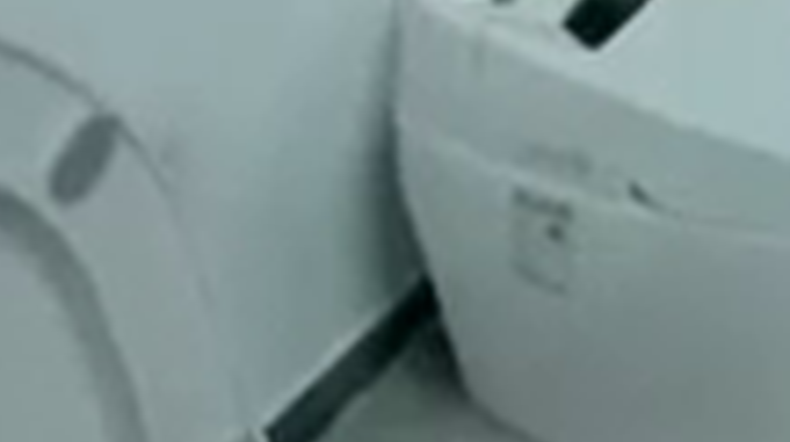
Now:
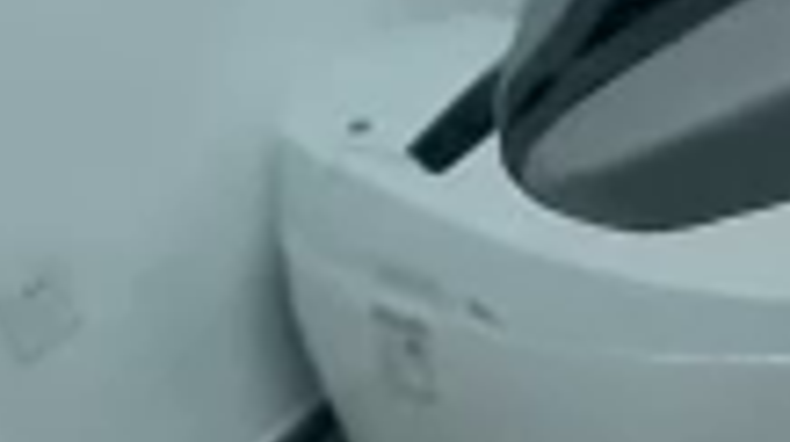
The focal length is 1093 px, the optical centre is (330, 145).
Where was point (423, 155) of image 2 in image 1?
[577, 30]
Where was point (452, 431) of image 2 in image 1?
[581, 320]
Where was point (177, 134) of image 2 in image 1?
out of view
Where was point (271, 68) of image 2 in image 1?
out of view
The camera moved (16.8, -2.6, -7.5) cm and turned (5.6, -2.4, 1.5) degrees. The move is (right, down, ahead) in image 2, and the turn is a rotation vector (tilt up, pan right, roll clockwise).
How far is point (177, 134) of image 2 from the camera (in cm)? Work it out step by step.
In image 1: out of view, so can't triangulate
Estimated depth ≈ 109.1 cm
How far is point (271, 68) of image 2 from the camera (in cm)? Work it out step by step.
In image 1: out of view, so can't triangulate
Estimated depth ≈ 117.4 cm
